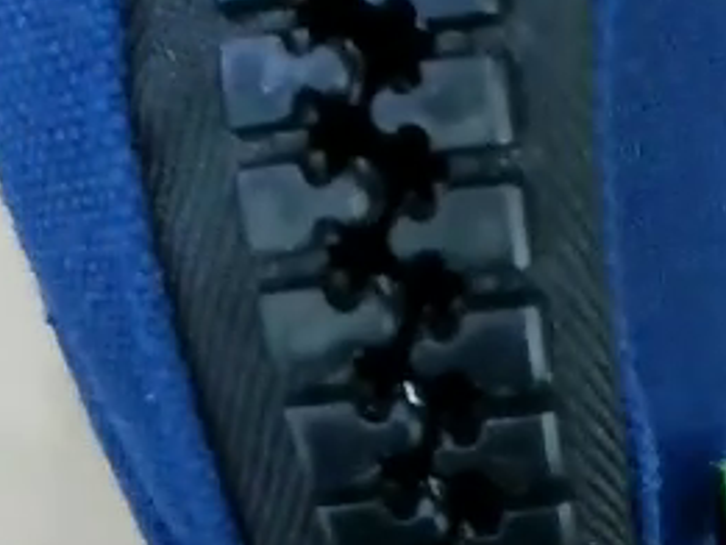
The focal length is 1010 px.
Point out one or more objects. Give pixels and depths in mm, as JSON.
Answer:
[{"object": "pouch", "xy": [401, 120], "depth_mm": 64}]

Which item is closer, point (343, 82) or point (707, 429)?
point (343, 82)

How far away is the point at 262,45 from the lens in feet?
0.211

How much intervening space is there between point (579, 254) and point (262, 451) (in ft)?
0.086

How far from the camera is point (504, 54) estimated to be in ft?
0.205

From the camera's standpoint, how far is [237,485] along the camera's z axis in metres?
0.073

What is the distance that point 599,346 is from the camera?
0.068 m

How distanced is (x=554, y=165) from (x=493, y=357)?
0.53 inches

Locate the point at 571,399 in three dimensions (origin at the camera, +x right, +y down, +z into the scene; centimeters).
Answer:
(1.4, 0.9, 6.8)

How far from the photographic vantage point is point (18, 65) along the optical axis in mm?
69

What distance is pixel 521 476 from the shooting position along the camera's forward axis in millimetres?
69

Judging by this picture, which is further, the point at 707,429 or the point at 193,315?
the point at 707,429

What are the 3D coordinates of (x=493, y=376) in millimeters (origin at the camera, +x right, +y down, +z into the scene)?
(9, 7, 67)

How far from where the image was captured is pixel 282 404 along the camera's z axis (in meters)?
0.070

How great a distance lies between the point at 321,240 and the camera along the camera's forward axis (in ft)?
0.218
